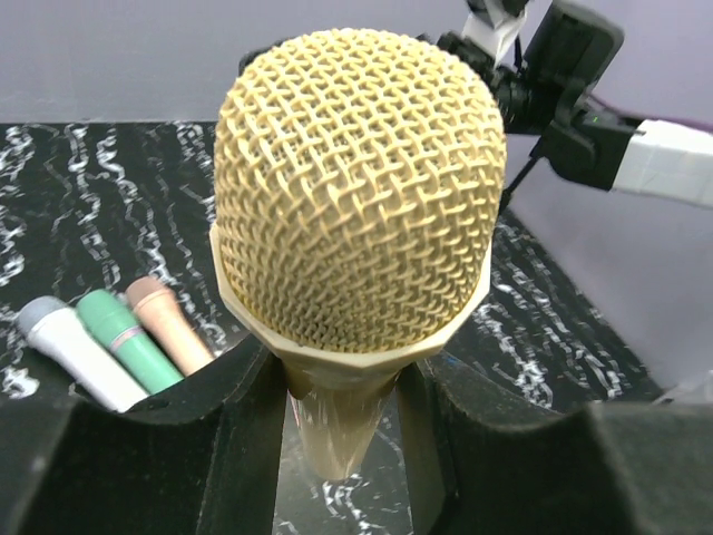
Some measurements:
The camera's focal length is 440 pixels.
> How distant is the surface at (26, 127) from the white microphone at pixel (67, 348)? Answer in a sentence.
The vector from the white microphone at pixel (67, 348) to the surface at (26, 127) has a length of 39.5 cm.
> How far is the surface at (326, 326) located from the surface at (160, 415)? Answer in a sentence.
The direct distance between the surface at (326, 326) and the surface at (160, 415) works out to 2.8 cm.
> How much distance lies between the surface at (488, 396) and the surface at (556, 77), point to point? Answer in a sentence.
The real-world distance between the surface at (488, 396) and the surface at (556, 77) is approximately 40.7 cm.
